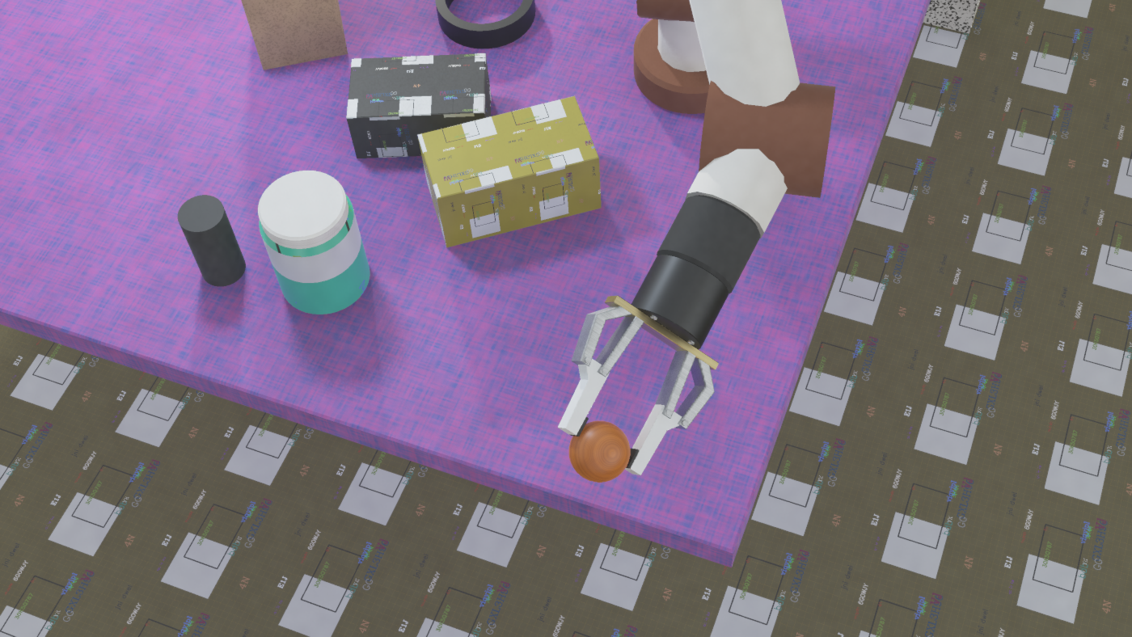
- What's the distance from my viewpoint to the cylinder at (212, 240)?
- 3.9 feet
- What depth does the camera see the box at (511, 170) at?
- 4.0 feet
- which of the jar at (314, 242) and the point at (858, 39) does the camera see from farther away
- the point at (858, 39)
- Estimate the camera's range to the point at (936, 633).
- 6.2 feet
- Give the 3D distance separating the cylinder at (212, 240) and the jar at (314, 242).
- 0.3 feet
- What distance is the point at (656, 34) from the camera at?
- 4.4 feet
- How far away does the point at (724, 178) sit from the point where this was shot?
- 3.4 feet
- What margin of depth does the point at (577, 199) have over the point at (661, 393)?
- 0.7 feet
